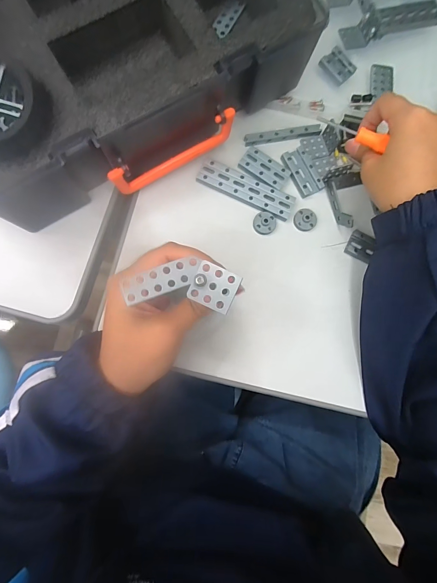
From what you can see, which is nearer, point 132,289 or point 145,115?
point 132,289

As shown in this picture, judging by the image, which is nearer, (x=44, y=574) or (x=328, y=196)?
(x=44, y=574)

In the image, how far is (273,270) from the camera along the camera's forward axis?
29.0 cm

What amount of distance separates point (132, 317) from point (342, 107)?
0.299 m

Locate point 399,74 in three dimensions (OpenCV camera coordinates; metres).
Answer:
(0.197, -0.236, 0.332)

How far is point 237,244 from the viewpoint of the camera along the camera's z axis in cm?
29.0

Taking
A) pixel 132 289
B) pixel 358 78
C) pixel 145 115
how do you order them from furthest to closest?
1. pixel 358 78
2. pixel 145 115
3. pixel 132 289

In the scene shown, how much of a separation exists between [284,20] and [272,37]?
20 mm

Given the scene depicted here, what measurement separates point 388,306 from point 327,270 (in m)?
0.068

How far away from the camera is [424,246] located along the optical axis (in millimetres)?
217

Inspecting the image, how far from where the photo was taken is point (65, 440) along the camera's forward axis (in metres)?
0.210

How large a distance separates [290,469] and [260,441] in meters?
0.050

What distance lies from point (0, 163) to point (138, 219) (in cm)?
10.9

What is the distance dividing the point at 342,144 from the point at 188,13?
17.8 centimetres

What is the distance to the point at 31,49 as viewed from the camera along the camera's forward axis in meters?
0.224

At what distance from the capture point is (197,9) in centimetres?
23.3

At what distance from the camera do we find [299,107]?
309mm

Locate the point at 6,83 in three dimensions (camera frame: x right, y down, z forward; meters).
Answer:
(-0.145, -0.142, 0.208)

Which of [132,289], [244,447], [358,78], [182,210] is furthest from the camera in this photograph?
[244,447]

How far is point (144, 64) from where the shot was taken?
0.262 meters

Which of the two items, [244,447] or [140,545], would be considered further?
[244,447]

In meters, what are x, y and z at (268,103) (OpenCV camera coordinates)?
(0.050, -0.188, 0.304)

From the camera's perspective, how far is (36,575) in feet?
0.624
